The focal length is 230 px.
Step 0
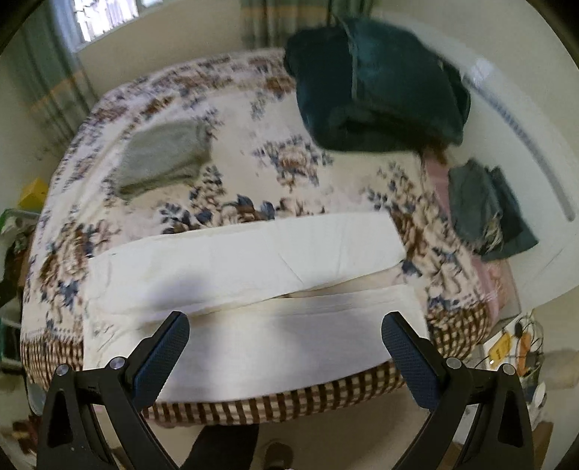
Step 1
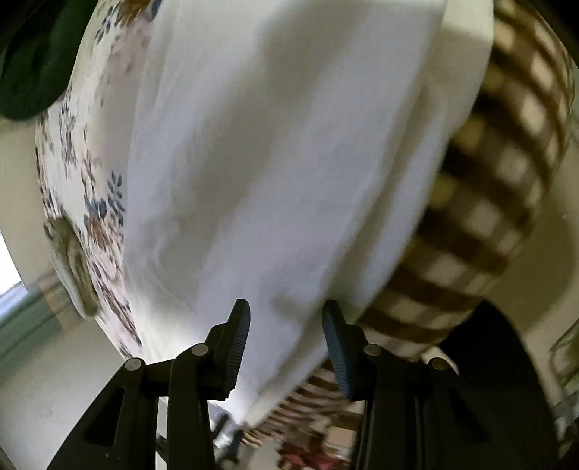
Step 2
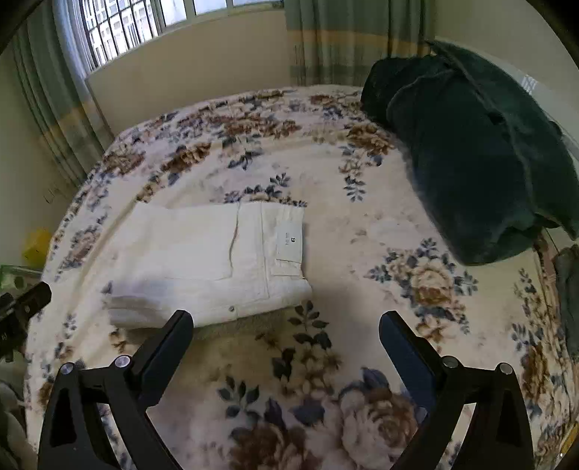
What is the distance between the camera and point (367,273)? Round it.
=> Around 13 inches
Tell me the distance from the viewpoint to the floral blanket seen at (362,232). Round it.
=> Around 15 inches
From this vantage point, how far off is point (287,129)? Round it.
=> Around 24 inches
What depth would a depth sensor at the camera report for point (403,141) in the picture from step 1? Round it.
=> Around 3 inches
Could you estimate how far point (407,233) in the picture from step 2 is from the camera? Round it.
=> Around 15 inches
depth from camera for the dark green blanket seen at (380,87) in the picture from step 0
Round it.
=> Around 18 inches
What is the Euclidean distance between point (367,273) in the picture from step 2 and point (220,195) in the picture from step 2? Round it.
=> Around 13 inches
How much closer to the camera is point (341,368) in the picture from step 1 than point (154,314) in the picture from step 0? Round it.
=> 12 inches
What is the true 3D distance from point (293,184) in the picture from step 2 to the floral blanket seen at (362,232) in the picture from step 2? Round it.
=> Around 7 inches
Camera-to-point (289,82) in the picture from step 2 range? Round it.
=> Around 43 inches
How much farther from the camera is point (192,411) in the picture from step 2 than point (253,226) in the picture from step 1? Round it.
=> 4 inches
